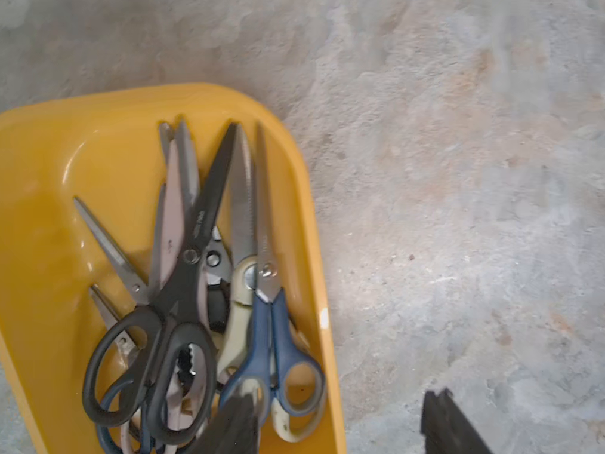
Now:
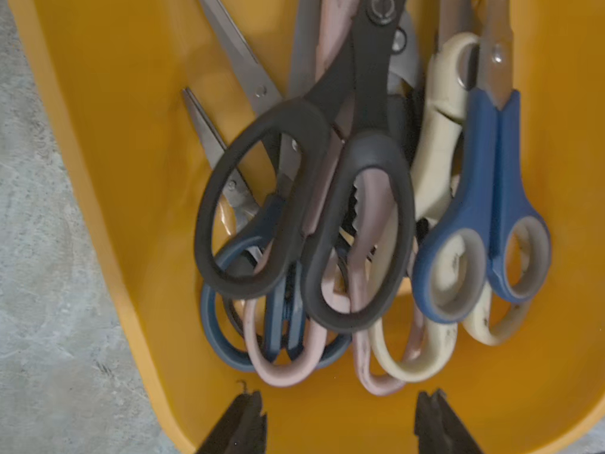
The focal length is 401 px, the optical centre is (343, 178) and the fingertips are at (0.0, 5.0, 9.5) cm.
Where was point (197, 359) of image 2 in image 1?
out of view
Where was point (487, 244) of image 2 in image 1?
[268, 383]
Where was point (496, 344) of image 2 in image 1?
[297, 441]
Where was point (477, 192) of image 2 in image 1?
[259, 352]
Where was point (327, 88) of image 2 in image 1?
[164, 297]
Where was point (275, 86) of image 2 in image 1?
[144, 284]
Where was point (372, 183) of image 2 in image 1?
[195, 349]
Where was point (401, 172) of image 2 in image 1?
[206, 345]
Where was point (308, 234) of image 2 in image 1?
[149, 384]
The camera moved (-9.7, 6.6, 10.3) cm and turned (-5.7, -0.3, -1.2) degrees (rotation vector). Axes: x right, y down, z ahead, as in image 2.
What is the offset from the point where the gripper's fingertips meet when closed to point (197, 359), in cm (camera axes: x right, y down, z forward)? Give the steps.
In image 1: out of view, so can't triangulate
Depth by eye ≈ 14.8 cm
Right of the camera ≈ -5.4 cm
Down from the camera ≈ 6.2 cm
From the fingertips = (right, down, depth) − fingertips = (-5.4, 6.2, 14.8) − (0.0, 5.0, 9.5) = (-5.4, 1.2, 5.3) cm
Between the fingers? no
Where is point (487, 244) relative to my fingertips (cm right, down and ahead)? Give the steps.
In image 1: (268, 383)
Lens distortion: small
Without the rotation = (268, 383) rotated by (5.7, 0.3, 1.2) degrees = (270, 333)
Disparity in x = 270 − 487 = -217 px
Pixels from centre = 270 − 343 = -73 px
Depth = (focal length × move right − pixels from centre × move ahead) ÷ disparity = (401 × (-9.7) − (-73) × 10.3) ÷ (-217) = (-3889.7 − (-751.9)) ÷ (-217) = -3137.8 ÷ (-217) = 14.5 cm
Right of the camera ≈ 5.2 cm
Down from the camera ≈ 2.2 cm
From the fingertips = (right, down, depth) − fingertips = (5.2, 2.2, 14.5) − (0.0, 5.0, 9.5) = (5.2, -2.8, 5.0) cm
Between the fingers? no
